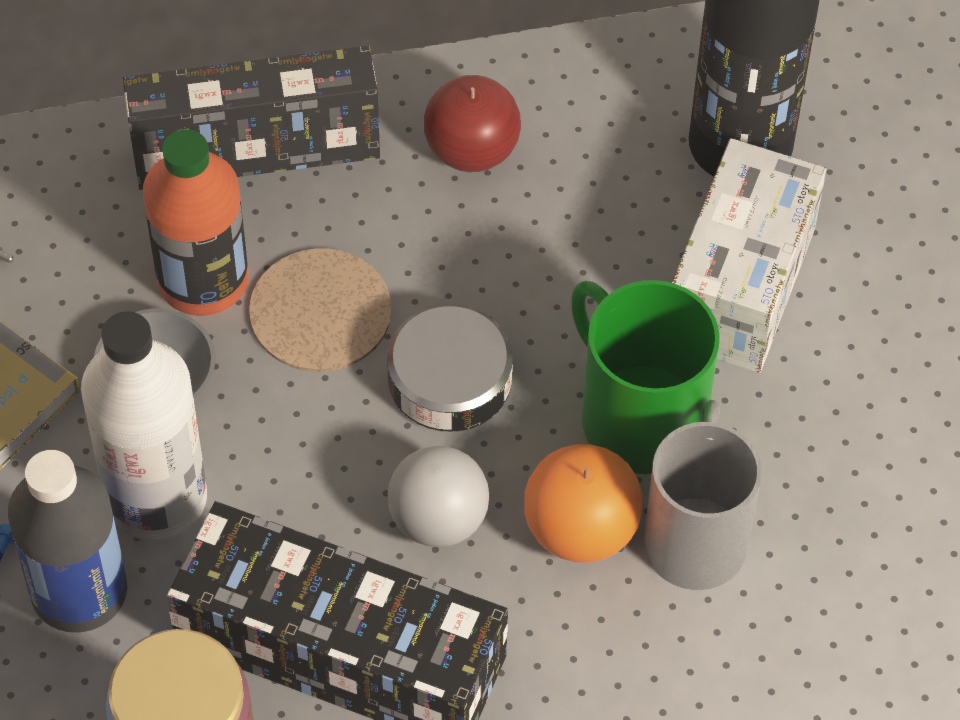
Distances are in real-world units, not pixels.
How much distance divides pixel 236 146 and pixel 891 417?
19.45 inches

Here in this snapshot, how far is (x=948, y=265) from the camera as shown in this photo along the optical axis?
205.5 centimetres

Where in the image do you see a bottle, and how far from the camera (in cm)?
(144, 431), 181.2 cm

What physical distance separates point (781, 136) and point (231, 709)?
602 mm

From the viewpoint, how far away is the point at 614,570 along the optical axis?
6.333 feet

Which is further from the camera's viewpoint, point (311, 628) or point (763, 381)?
point (763, 381)

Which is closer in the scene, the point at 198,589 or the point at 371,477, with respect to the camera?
the point at 198,589

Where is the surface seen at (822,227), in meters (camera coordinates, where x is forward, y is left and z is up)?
(2.070, -0.243, 0.094)

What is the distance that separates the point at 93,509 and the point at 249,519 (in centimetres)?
10.8

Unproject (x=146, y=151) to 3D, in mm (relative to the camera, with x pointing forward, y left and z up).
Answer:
(2041, 233, 146)

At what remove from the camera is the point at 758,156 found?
2.00 meters

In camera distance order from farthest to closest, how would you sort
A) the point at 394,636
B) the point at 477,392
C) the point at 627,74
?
the point at 627,74 → the point at 477,392 → the point at 394,636

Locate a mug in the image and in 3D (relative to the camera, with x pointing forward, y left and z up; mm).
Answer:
[647,355], at (1993, -114, 3)

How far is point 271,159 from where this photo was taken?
2.08m

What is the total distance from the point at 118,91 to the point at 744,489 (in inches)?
39.95

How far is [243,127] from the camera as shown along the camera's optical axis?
2.04 meters

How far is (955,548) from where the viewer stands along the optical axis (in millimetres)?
1941

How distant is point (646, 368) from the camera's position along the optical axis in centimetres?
200.5

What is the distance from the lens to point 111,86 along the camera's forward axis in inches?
106.58
